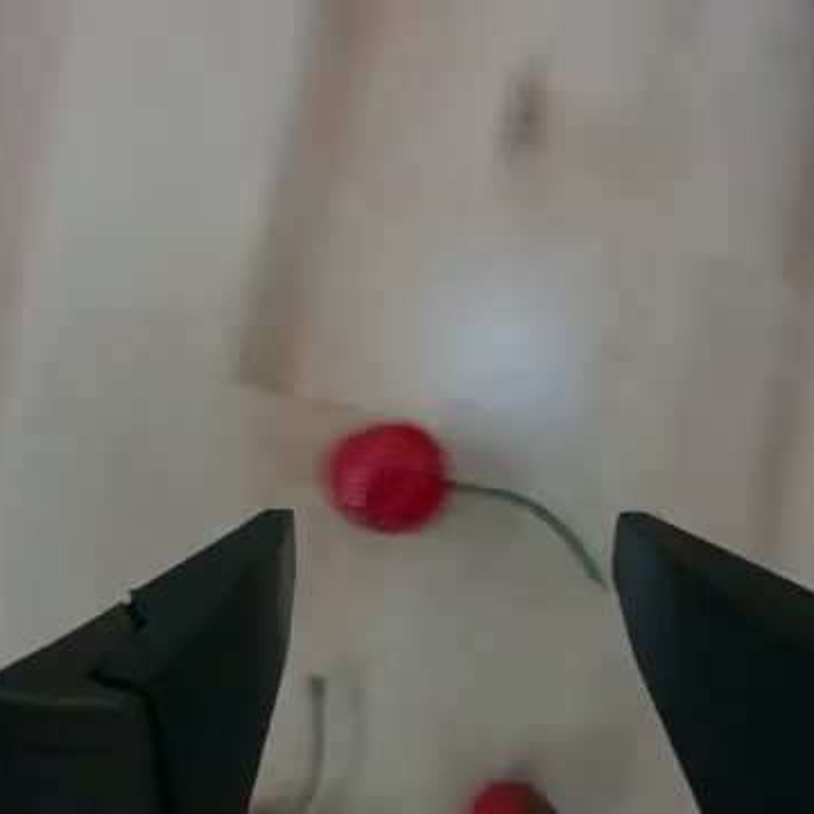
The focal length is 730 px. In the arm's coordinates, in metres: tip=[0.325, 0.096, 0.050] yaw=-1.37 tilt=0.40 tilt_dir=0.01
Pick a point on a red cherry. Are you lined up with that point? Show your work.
Red cherry: at (392, 473)
Where the gripper would land: (432, 522)
Offset right in the image: about -0.008 m
Offset up in the image: about 0.010 m
Image right, in the arm's axes = (cos(yaw), sin(yaw)) = (cos(-1.37), sin(-1.37)) = (0.199, -0.980)
Image up, in the arm's axes = (-sin(yaw), cos(yaw)) = (0.980, 0.199)
Move = offset right * image right + offset up * image up = -0.008 * (0.199, -0.980) + 0.010 * (0.980, 0.199) = (0.008, 0.010) m
Goal = tip + move = (0.325, 0.096) + (0.008, 0.010) = (0.333, 0.106) m
Distance to move = sqrt(0.008^2 + 0.010^2) = 0.013 m
Lined up (within 0.02 m)? 0.013 < 0.02, so yes
